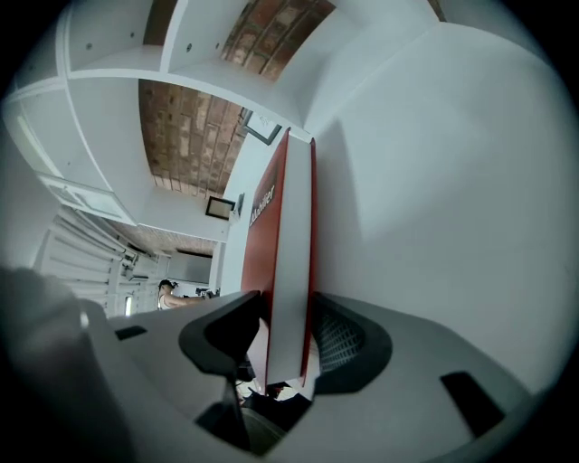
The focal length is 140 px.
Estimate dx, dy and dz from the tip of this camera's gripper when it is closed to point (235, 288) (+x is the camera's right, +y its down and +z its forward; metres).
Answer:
(-0.167, 0.145, 0.309)

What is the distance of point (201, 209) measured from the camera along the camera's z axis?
0.72m

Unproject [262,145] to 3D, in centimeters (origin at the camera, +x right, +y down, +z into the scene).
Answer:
(-8.8, -28.7, 42.7)

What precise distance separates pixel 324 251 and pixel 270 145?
1.360ft

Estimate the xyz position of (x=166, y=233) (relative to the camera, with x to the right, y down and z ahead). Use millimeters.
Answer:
(-1576, 72, 1439)

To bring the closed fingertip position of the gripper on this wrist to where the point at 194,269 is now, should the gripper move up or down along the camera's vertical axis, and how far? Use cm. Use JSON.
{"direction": "down", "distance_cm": 69.2}

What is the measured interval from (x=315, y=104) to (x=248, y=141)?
1.039ft

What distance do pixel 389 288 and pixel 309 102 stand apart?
312 millimetres

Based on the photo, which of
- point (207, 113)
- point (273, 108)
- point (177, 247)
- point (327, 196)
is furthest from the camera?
point (177, 247)

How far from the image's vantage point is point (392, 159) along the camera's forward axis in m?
0.10

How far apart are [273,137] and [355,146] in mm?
351

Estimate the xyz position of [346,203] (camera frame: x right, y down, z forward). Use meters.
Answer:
(0.060, -0.026, 0.135)

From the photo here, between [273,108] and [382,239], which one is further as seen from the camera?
[273,108]

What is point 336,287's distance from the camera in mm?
125

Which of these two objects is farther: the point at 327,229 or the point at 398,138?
the point at 327,229

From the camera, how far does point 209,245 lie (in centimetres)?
184.9

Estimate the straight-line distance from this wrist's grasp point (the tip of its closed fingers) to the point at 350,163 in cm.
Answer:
14.8

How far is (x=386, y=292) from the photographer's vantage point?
3.37 inches

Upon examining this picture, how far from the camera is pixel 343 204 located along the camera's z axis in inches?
5.42

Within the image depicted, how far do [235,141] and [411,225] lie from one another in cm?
64.0

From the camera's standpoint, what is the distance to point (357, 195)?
0.406 ft

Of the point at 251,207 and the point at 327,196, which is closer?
the point at 327,196

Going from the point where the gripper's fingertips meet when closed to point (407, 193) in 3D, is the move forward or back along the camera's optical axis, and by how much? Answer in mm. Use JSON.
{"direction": "back", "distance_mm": 23}

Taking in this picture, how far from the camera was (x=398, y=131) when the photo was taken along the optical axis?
0.290ft

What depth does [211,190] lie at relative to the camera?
2.583 ft

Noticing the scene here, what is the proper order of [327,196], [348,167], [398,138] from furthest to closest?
1. [327,196]
2. [348,167]
3. [398,138]

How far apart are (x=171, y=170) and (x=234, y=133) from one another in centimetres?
45.8
